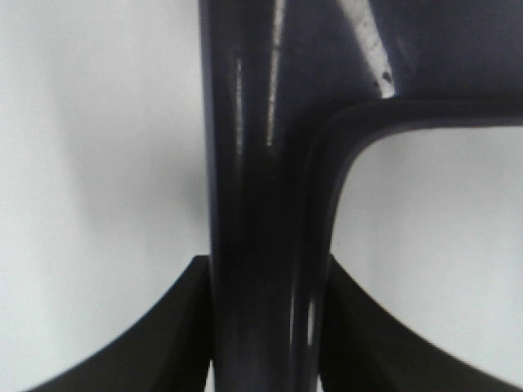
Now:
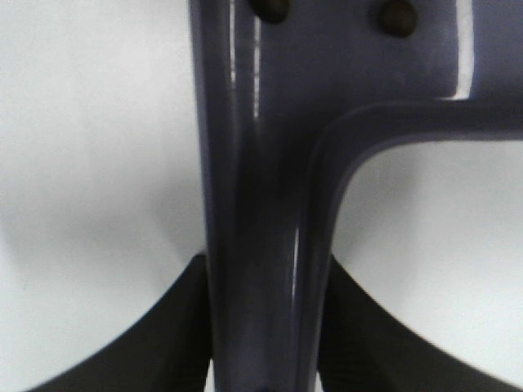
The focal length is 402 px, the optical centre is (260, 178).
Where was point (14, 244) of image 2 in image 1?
[150, 213]
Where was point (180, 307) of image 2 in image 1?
on the gripper
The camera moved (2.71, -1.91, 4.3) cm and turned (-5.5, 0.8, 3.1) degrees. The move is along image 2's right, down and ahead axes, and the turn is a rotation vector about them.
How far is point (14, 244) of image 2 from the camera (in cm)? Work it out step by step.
In image 1: (150, 213)
Lens distortion: small
Without the rotation = (150, 213) rotated by (5.5, -0.8, -3.1) degrees = (145, 180)
Parallax in x = 145 − 14 = 131 px
Pixels from centre = 145 − 260 = -115 px
Depth = (focal length × move right − pixels from centre × move ahead) / parallax = (402 × 2.71 − (-115) × 4.3) / 131 = (1089.42 − (-494.5)) / 131 = 1583.92 / 131 = 12.1 cm
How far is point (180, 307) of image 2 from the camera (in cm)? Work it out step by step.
In image 1: it moves with the camera, so can't triangulate
Estimated depth ≈ 8.7 cm
